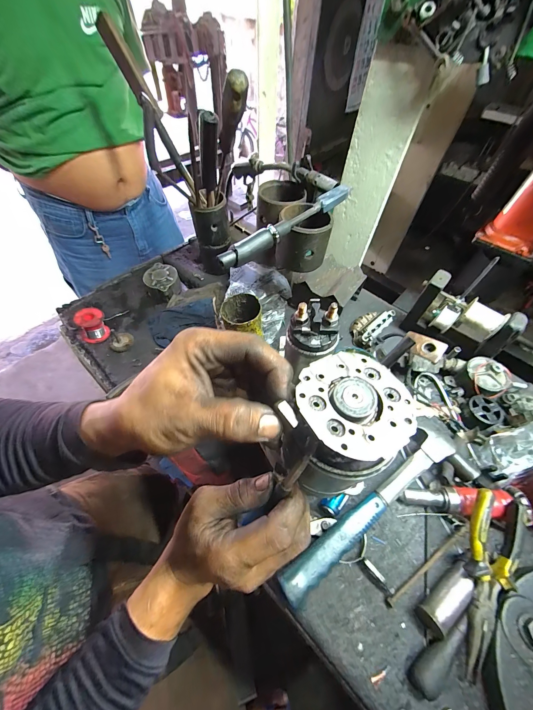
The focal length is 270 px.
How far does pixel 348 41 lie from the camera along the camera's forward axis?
1.509 meters

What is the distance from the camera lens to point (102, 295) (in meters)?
0.648

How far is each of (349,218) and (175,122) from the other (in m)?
2.219

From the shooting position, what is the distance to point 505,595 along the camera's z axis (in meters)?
0.341

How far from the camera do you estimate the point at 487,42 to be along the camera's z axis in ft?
1.302

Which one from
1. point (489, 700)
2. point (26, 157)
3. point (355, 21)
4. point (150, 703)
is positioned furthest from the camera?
point (355, 21)

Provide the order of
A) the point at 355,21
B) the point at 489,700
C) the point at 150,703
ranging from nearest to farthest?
the point at 489,700
the point at 150,703
the point at 355,21

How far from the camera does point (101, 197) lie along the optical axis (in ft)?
2.284

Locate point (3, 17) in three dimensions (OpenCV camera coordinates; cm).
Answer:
(-46.6, -59.9, 45.9)

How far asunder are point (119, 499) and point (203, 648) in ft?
1.131

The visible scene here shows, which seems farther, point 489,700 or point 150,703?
point 150,703

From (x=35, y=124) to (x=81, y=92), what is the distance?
0.121 metres

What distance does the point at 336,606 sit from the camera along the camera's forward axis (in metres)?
0.347

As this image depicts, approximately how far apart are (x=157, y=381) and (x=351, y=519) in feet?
1.146

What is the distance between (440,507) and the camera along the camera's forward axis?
15.87 inches

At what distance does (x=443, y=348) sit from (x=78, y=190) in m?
0.858

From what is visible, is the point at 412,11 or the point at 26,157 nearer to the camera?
the point at 412,11

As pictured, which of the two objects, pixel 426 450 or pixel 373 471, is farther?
pixel 426 450

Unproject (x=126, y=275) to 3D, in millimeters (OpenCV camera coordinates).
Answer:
(-357, -204, 676)

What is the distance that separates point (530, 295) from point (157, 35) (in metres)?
3.164

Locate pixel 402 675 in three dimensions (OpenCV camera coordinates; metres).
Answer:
(0.154, 0.366, 0.317)

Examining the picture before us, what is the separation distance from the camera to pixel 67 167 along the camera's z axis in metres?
0.604

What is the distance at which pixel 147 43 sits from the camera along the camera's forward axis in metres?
1.674
